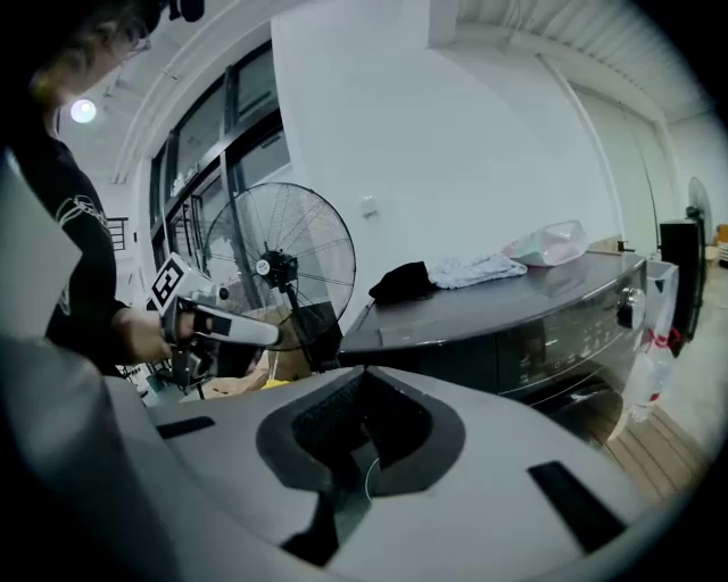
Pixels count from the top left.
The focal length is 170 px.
How far is the spot at pixel (x=502, y=243) from me, looking through this camera? Answer in a sentence.
=> Along the camera's viewing axis, the spot at pixel (x=502, y=243) is 32.8 inches out.
Of the spot at pixel (x=287, y=367) and the spot at pixel (x=386, y=375), which sits deeper in the scene? Answer in a sentence.
=> Between the spot at pixel (x=287, y=367) and the spot at pixel (x=386, y=375), the greater distance from the camera belongs to the spot at pixel (x=287, y=367).
Depth estimate for the spot at pixel (x=248, y=184), please. Answer in a sentence.
=> The distance from the camera to the spot at pixel (x=248, y=184) is 56.3 inches.
Between the spot at pixel (x=507, y=233) and the spot at pixel (x=297, y=180), what's closest to the camera? Answer in a sentence.
=> Weighing the spot at pixel (x=507, y=233) against the spot at pixel (x=297, y=180) for camera distance, the nearer is the spot at pixel (x=507, y=233).
Determine the distance from the spot at pixel (x=248, y=184) to the spot at pixel (x=386, y=375). Answer in a sentence.
=> The spot at pixel (x=248, y=184) and the spot at pixel (x=386, y=375) are 84.5 inches apart.
